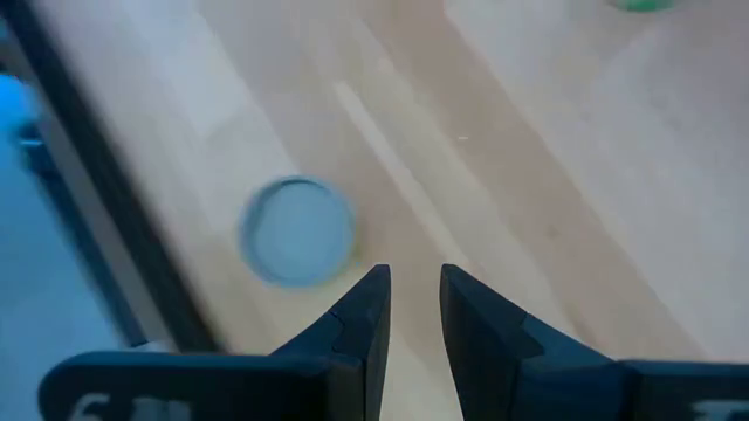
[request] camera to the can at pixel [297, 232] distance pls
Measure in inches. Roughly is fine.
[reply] 9 in
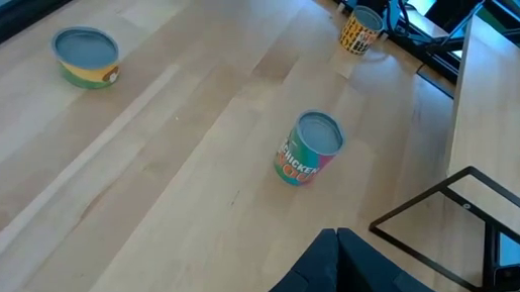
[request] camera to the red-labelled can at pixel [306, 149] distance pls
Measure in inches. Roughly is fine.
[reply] 15 in
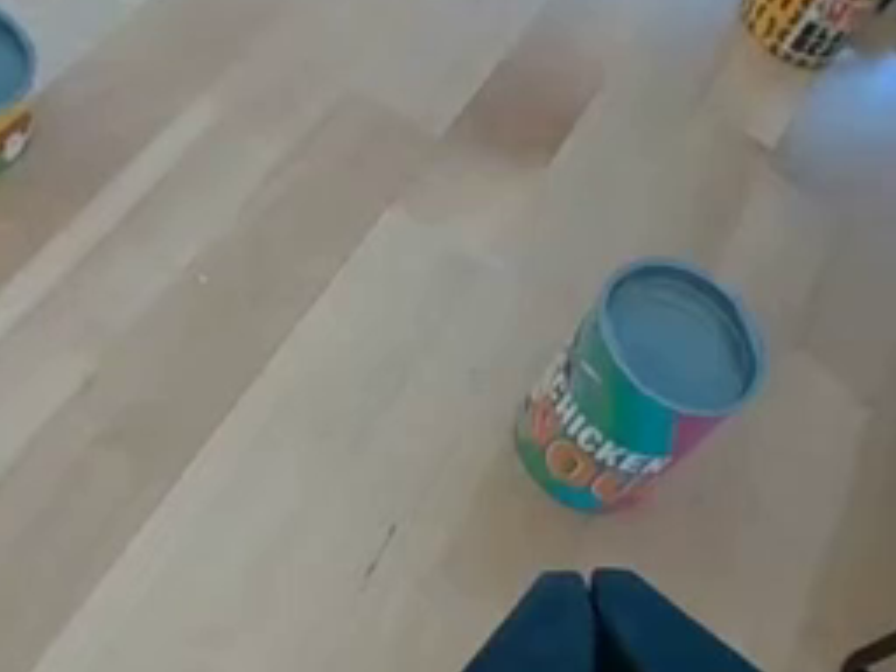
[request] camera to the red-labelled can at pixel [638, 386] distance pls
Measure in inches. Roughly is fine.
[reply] 15 in
